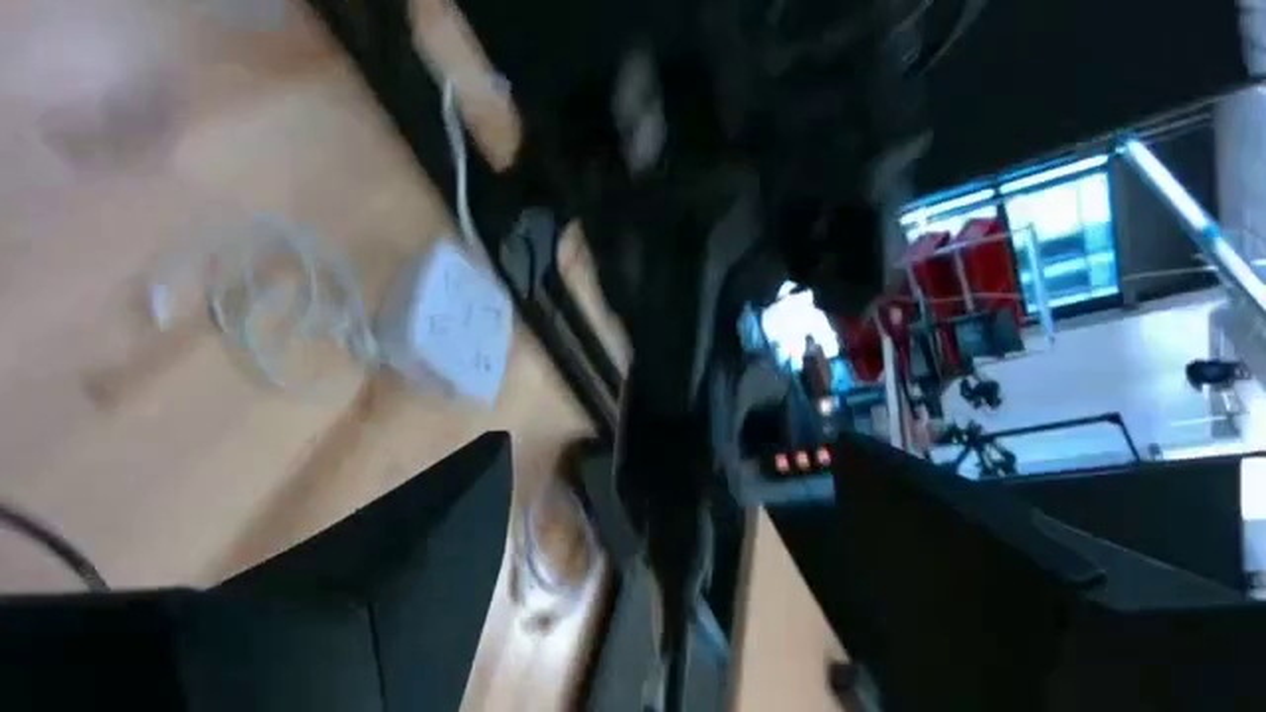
Question: What does the white charger block measure across in mm?
Answer: About 103 mm.

Question: camera to the white charger block distance pls
Answer in mm.
Answer: That's 479 mm.

